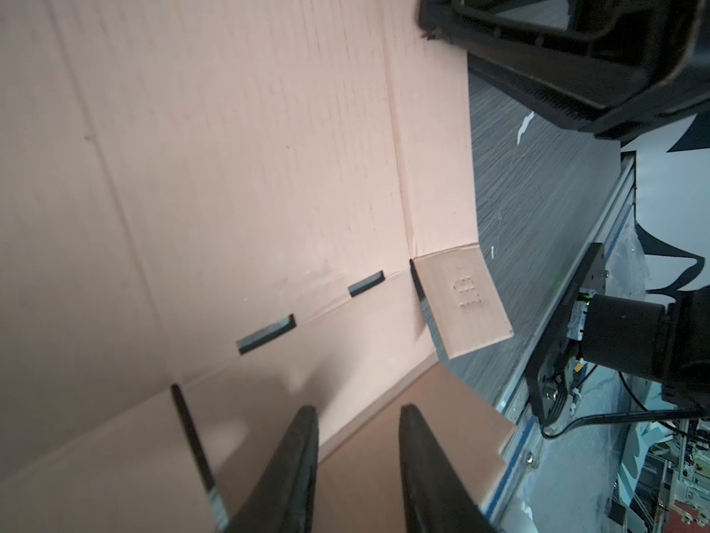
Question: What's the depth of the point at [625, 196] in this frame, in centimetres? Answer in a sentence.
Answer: From where the picture was taken, the point at [625, 196] is about 42.9 cm away.

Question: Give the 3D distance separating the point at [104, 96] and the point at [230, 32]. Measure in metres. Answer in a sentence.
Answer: Taking depth into account, the point at [104, 96] and the point at [230, 32] are 0.036 m apart.

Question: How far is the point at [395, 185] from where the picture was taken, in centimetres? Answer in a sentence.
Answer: The camera is separated from the point at [395, 185] by 12.5 cm.

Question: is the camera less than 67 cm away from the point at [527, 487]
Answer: yes

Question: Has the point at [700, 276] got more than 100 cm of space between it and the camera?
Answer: no

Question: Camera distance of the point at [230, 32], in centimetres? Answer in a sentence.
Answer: Seen from the camera, the point at [230, 32] lies at a depth of 8.0 cm.

